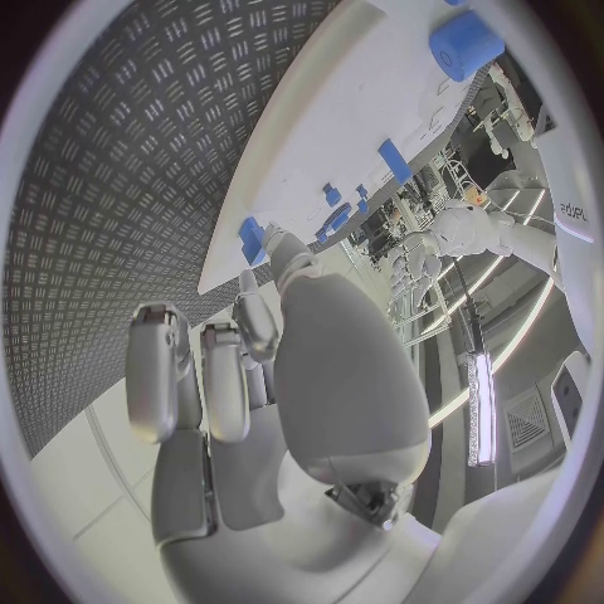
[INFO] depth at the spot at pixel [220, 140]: 6.4 cm
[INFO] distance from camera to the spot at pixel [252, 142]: 7.5 cm
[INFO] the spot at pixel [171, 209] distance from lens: 7.5 cm
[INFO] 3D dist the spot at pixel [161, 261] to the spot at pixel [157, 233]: 2.5 cm
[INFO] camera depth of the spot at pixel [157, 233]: 7.9 cm
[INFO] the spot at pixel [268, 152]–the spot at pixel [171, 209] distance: 6.0 cm
